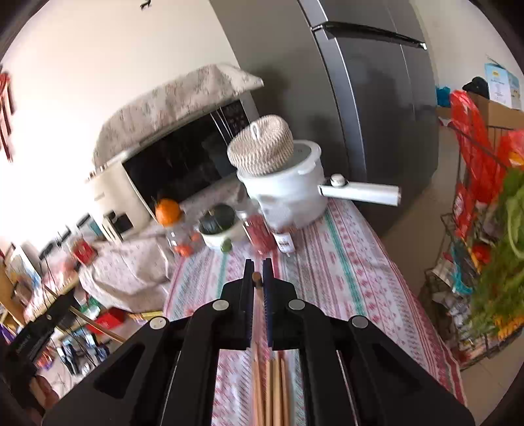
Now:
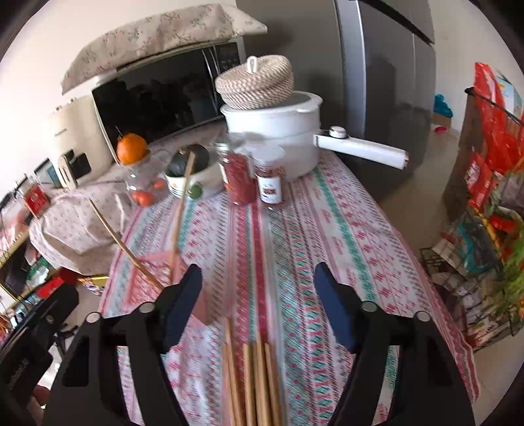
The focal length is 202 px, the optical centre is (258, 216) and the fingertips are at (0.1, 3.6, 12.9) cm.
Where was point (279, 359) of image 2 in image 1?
[290, 370]
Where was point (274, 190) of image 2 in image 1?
[287, 243]
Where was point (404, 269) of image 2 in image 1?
[395, 299]
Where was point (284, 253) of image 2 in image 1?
[298, 292]
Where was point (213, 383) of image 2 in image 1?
[245, 388]
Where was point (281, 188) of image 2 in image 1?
[292, 240]
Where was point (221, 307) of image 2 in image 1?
[251, 336]
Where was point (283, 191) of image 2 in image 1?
[295, 240]
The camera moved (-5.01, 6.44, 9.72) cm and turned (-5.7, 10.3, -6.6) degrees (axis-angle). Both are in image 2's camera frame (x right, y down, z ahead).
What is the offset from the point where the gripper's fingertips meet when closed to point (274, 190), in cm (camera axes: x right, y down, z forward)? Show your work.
Same point in image 1: (287, 243)
Lens distortion: small
With the camera's turn undone = (287, 243) rotated by (5.7, -10.3, 6.6) degrees = (248, 224)
Disparity in y = 224 − 190 = 34 px
Pixels from centre = 224 − 216 = 8 px
Depth = (focal length × move down − pixels from centre × move ahead) / disparity = (202 × 6.44 − 8 × 9.72) / 34 = (1300.88 − 77.76) / 34 = 1223.12 / 34 = 36.0 cm
Right of the camera = (x − centre x) × depth / focal length = (274 − 258) × 36.0 / 202 = 2.9 cm
Down from the camera = (y − centre y) × depth / focal length = (190 − 216) × 36.0 / 202 = -4.6 cm
Offset = (right, down, depth) − fingertips = (2.9, -4.6, 36.0) − (0.1, 3.6, 12.9) = (2.8, -8.2, 23.1) cm
Would closing now pinch that exact spot? no
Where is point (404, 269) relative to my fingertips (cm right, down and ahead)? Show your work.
Same point in image 1: (395, 299)
Lens distortion: large, but it mostly cancels out here
With the camera's turn undone = (395, 299) rotated by (5.7, -10.3, 6.6) degrees = (336, 281)
Disparity in x = 336 − 404 = -68 px
Pixels from centre = 336 − 258 = 78 px
Depth = (focal length × move right − pixels from centre × move ahead) / disparity = (202 × (-5.01) − 78 × 9.72) / (-68) = (-1012.02 − 758.16) / (-68) = -1770.18 / (-68) = 26.0 cm
Right of the camera ≈ 24.1 cm
Down from the camera ≈ 8.8 cm
Offset = (right, down, depth) − fingertips = (24.1, 8.8, 26.0) − (0.1, 3.6, 12.9) = (24.0, 5.2, 13.1) cm
Would closing now pinch that exact spot? no
